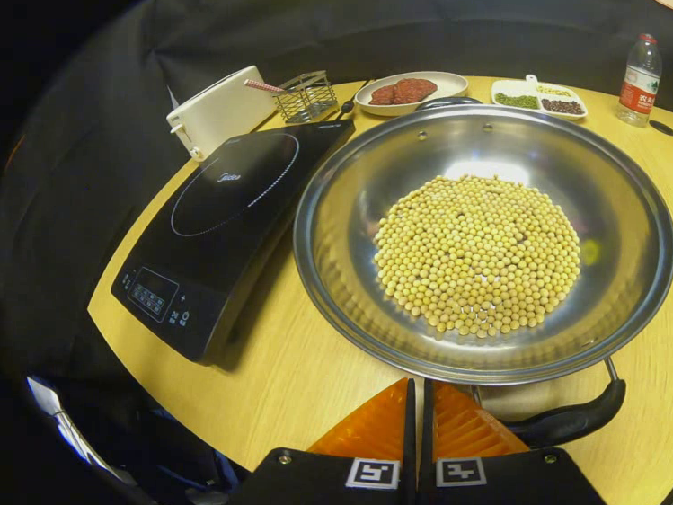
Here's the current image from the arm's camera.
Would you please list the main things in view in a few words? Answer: Cooktop, pan of round beans, bottle, wire basket, white dishes, white appliance, gripper
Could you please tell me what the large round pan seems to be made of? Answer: It seems to be made of shiny metal.
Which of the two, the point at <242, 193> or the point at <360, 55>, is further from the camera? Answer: point at <360, 55>
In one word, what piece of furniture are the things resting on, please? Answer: Table
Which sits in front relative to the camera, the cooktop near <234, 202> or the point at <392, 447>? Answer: point at <392, 447>
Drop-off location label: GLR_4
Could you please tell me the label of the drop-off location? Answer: The drop-off location label is GLR_4.
